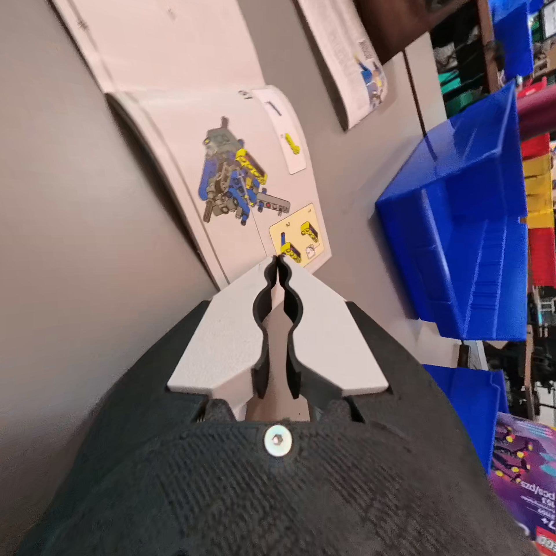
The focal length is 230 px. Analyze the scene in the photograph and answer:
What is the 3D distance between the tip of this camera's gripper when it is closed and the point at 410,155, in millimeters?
309

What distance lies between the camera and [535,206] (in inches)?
52.35

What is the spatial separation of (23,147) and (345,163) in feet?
0.716

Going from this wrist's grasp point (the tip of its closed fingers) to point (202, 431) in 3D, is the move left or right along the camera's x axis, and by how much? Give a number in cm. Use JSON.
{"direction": "left", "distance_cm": 1.6}

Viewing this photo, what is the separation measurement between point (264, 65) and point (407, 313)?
0.301 meters

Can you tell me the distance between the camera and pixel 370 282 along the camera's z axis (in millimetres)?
245

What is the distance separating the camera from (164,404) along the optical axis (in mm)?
60

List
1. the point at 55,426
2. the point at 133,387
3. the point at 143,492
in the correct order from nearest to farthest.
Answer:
the point at 143,492 < the point at 133,387 < the point at 55,426

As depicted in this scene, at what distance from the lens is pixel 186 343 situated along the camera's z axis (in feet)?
0.249

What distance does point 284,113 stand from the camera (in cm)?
15.4

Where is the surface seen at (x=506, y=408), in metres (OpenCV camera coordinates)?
(0.331, 0.189, 0.339)

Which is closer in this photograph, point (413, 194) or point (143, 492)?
point (143, 492)

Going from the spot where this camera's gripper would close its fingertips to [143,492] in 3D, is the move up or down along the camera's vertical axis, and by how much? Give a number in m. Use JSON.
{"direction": "down", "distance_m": 0.054}

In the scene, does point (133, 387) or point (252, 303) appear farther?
point (252, 303)

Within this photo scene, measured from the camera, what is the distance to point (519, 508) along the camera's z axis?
24.3 cm

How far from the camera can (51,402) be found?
8.6 cm

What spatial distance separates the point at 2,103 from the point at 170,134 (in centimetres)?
5.4

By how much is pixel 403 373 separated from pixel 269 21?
23.7 cm

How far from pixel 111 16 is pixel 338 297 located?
158 millimetres

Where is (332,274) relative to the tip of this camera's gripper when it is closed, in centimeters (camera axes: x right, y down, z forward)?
(4.7, 1.2, 5.0)

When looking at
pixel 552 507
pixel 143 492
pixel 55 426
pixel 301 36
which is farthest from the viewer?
pixel 552 507

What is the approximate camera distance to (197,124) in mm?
116

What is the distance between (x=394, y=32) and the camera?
24.6 centimetres

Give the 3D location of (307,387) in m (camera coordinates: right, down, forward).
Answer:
(0.009, 0.033, 0.071)

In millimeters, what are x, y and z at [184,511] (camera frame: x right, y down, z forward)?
(-16, 40, 41)

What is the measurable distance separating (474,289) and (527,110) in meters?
0.276

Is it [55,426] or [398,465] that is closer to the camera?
[398,465]
